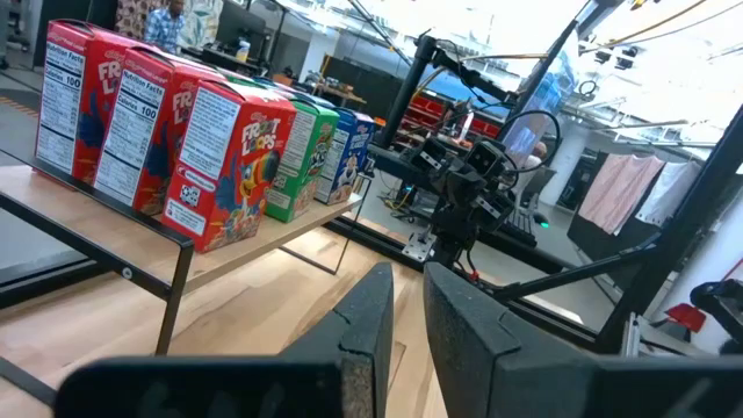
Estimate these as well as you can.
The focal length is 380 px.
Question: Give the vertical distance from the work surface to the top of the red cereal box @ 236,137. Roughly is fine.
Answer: 27cm

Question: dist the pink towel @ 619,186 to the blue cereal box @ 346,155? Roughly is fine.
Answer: 586cm

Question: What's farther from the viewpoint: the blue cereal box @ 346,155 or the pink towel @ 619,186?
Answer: The pink towel

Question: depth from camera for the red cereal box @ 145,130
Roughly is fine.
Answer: 27cm

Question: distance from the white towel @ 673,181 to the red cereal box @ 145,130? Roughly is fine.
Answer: 547cm

